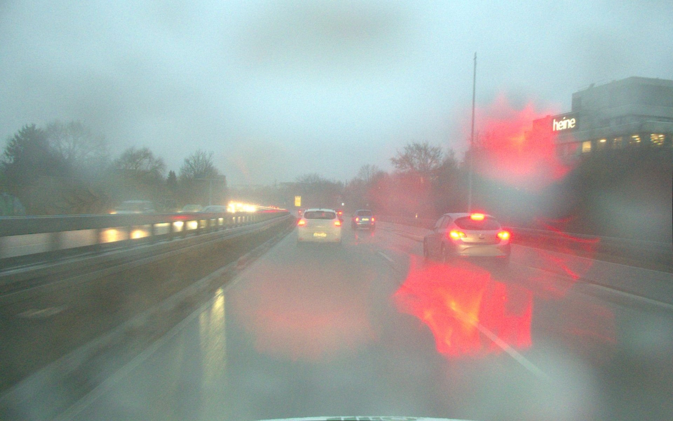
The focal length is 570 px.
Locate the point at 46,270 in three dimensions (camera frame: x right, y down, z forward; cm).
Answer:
(-323, 66, 617)

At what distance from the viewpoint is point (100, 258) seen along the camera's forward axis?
797 centimetres

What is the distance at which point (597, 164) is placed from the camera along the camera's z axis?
26.4m

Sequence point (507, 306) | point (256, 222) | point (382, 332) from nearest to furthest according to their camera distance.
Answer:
point (382, 332) < point (507, 306) < point (256, 222)

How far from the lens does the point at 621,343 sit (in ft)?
21.9

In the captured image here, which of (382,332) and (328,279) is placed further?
(328,279)

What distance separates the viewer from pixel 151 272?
11.4m

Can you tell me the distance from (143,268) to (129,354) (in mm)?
6647

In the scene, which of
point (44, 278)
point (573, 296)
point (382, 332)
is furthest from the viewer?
point (573, 296)

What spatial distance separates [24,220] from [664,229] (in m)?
20.9

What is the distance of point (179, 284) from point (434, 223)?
6619mm

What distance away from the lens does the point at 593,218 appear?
26.0 metres

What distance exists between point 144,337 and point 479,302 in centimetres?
954

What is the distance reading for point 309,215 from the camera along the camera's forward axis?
807 inches

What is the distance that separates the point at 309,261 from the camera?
66.9 feet

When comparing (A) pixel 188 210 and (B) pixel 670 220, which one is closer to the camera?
(B) pixel 670 220

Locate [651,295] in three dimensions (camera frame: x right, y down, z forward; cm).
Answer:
(581, 158, 1063)

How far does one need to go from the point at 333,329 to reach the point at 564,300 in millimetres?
4844

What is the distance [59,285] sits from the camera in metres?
6.64

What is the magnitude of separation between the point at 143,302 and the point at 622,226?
21.4m

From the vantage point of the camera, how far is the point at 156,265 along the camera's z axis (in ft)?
42.5

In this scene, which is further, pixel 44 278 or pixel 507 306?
pixel 507 306

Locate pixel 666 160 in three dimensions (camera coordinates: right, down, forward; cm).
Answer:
(1438, -198, 2510)
